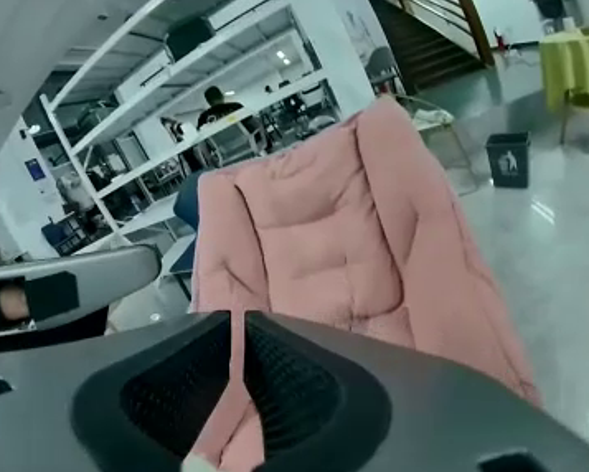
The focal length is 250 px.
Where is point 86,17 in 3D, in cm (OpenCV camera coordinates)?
(-175.4, -189.5, 115.8)

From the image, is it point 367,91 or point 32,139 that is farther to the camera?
point 32,139

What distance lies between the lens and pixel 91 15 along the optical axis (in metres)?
1.17

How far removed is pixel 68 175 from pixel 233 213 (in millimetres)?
5251

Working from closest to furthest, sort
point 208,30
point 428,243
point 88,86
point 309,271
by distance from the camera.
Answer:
point 428,243, point 309,271, point 208,30, point 88,86

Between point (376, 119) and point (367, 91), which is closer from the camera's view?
point (376, 119)

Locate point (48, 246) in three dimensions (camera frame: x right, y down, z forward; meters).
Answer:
(-4.019, 0.362, 2.936)

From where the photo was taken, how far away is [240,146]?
2.34 m

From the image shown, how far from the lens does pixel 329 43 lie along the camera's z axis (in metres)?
1.22

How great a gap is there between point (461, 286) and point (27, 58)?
355.7cm

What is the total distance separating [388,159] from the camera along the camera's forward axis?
550mm

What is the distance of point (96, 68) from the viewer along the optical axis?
1.08 meters

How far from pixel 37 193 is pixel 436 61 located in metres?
6.86

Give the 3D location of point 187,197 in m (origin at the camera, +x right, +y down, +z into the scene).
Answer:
(-0.633, -0.221, 1.366)

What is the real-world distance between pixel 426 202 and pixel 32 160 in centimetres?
564.1

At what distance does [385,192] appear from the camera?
0.57 meters

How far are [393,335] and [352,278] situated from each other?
0.17 meters

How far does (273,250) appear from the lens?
705 mm

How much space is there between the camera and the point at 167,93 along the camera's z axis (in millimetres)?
1395

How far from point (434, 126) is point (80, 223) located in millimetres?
5404

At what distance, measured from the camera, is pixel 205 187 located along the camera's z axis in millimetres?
713

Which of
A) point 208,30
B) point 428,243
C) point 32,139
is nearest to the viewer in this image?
point 428,243

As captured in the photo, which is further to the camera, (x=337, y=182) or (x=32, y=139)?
(x=32, y=139)
